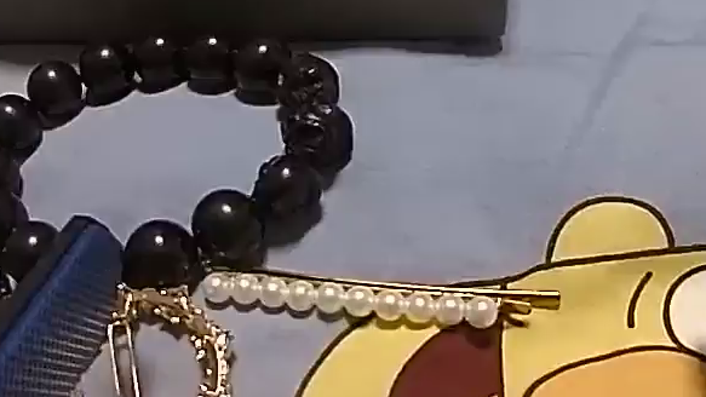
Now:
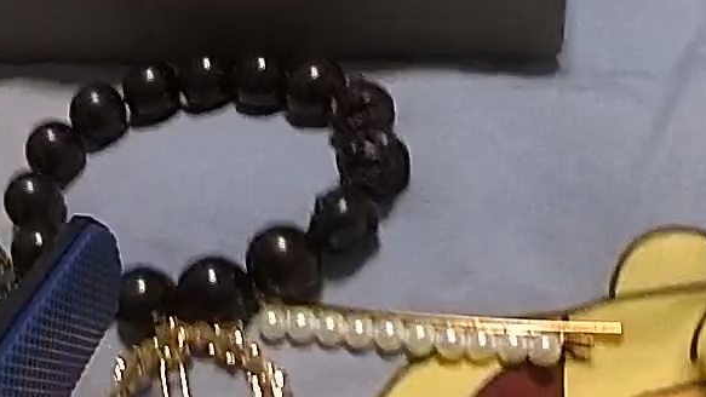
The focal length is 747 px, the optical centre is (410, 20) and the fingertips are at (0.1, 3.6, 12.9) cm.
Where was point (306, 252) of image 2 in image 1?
[250, 217]
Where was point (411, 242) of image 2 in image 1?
[352, 209]
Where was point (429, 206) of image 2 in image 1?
[370, 175]
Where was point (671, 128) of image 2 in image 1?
[609, 104]
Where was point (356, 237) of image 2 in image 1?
[298, 204]
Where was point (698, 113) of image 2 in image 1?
[636, 90]
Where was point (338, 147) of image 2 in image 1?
[283, 120]
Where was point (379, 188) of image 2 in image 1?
[322, 156]
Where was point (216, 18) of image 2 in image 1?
out of view
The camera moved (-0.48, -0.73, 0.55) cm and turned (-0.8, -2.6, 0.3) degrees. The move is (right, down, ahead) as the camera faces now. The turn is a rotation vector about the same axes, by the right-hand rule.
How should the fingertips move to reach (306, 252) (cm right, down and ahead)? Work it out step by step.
Same point in image 1: (250, 217)
Lens distortion: small
Corrected for the turn = (250, 217) rotated by (0.8, 2.6, -0.3) degrees = (287, 205)
Parallax in y = 205 - 252 = -47 px
Pixels from centre = 205 - 20 = 185 px
Depth = (focal length * move down - pixels from centre * move ahead) / parallax = (747 * (-0.73) - 185 * 0.55) / (-47) = (-545.31 - 101.75) / (-47) = -647.06 / (-47) = 13.8 cm
Right of the camera ≈ -2.0 cm
Down from the camera ≈ 4.5 cm
From the fingertips = (right, down, depth) - fingertips = (-2.0, 4.5, 13.8) - (0.1, 3.6, 12.9) = (-2.1, 0.9, 0.9) cm
If I closed now, would that point be between the fingertips? maybe
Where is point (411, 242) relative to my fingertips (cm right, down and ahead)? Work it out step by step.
Same point in image 1: (352, 209)
Lens distortion: small
Corrected for the turn = (352, 209) rotated by (0.8, 2.6, -0.3) degrees = (387, 198)
Parallax in y = 198 - 242 = -44 px
Pixels from centre = 198 - 20 = 178 px
Depth = (focal length * move down - pixels from centre * move ahead) / parallax = (747 * (-0.73) - 178 * 0.55) / (-44) = (-545.31 - 97.9) / (-44) = -643.21 / (-44) = 14.6 cm
Right of the camera ≈ 0.0 cm
Down from the camera ≈ 4.5 cm
From the fingertips = (right, down, depth) - fingertips = (0.0, 4.5, 14.6) - (0.1, 3.6, 12.9) = (-0.1, 0.9, 1.7) cm
If I closed now, would that point be between the fingertips? maybe
